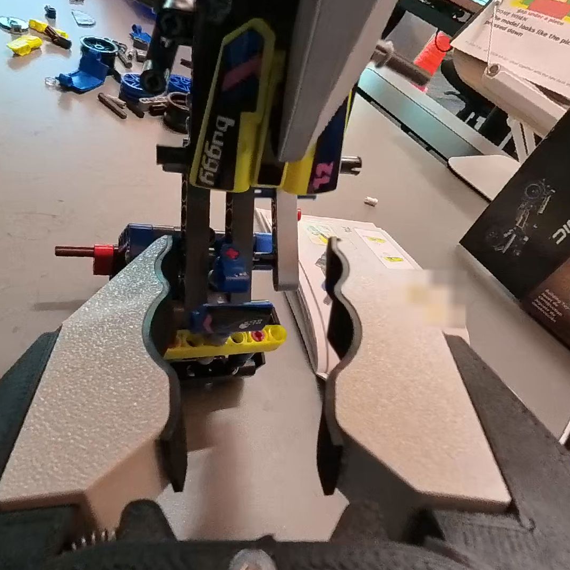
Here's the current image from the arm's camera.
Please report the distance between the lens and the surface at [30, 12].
39.8 cm
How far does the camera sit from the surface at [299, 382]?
21.6 cm
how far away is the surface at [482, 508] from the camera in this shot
6.4 cm
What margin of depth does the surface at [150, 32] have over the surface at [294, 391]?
26.1 cm
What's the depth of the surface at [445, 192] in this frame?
45.0 cm
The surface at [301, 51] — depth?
7.5 cm
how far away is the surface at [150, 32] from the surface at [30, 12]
12.3 cm
